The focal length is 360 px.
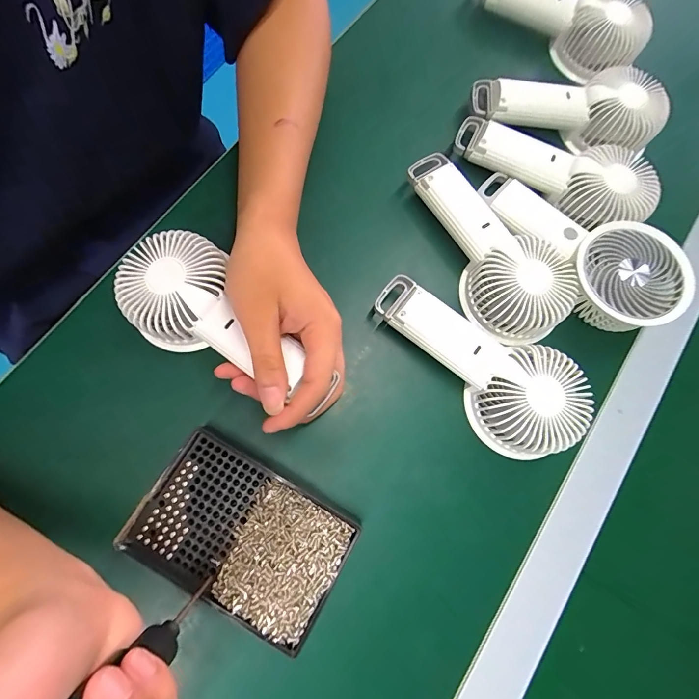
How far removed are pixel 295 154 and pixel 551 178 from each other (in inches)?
8.93

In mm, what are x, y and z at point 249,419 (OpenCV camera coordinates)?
(-80, 56, 288)

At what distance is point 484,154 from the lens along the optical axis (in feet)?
1.059

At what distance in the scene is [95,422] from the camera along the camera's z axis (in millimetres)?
269

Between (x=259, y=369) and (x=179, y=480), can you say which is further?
(x=179, y=480)

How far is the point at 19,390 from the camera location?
0.871ft

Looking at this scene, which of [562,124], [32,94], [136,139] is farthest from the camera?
[562,124]

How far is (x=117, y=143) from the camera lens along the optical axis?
297mm

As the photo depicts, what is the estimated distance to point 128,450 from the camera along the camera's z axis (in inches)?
10.59

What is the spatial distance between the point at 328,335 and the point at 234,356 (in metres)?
0.071

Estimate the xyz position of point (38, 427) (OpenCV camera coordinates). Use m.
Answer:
(-0.225, 0.056, 0.261)

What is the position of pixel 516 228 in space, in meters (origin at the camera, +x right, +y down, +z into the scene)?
(0.140, -0.102, 0.304)

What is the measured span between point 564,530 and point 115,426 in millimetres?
428

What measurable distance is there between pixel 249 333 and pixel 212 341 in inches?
1.66

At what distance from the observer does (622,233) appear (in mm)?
307

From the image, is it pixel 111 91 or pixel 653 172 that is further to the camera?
pixel 653 172

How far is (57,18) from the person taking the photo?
0.659 ft

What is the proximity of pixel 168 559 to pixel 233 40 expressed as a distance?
0.399 m

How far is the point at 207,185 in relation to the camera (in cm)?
33.7

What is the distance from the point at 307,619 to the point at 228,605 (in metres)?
0.052

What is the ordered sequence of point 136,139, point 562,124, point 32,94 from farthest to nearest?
point 562,124 → point 136,139 → point 32,94

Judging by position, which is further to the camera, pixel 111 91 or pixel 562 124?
pixel 562 124

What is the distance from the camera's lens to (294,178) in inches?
10.57
